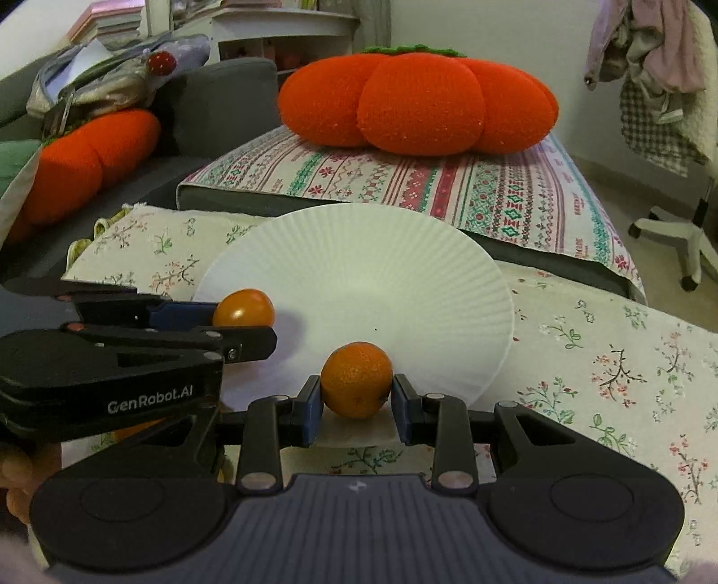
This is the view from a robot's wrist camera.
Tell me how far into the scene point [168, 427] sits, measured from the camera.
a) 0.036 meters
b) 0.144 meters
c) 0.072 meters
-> c) 0.072 meters
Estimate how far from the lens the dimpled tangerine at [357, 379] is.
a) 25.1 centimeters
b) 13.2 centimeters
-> b) 13.2 centimeters
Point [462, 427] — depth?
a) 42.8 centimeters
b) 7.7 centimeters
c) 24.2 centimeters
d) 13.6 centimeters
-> b) 7.7 centimeters
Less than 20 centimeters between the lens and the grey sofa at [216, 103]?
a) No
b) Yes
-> a) No
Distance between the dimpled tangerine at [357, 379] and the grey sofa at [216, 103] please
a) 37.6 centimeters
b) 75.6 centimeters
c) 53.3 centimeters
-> c) 53.3 centimeters
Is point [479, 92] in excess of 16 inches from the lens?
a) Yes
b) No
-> b) No
